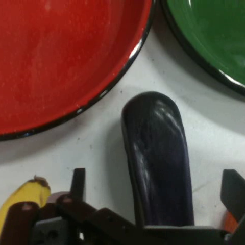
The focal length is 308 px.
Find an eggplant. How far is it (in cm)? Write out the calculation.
Position in the image: (157, 148)
Opposite edges: (128, 164), (188, 155)
Span in pixels = sqrt((188 - 128)^2 + (164 - 155)^2) = 61 px
Real span ≈ 3.7 cm
Distance from the camera = focal length * real span / span in pixels = 308 * 3.7 / 61 = 18.7 cm
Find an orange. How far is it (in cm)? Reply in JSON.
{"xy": [229, 221], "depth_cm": 21.0}
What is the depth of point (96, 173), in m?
0.228
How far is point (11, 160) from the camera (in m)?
0.233
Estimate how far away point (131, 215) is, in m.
0.220
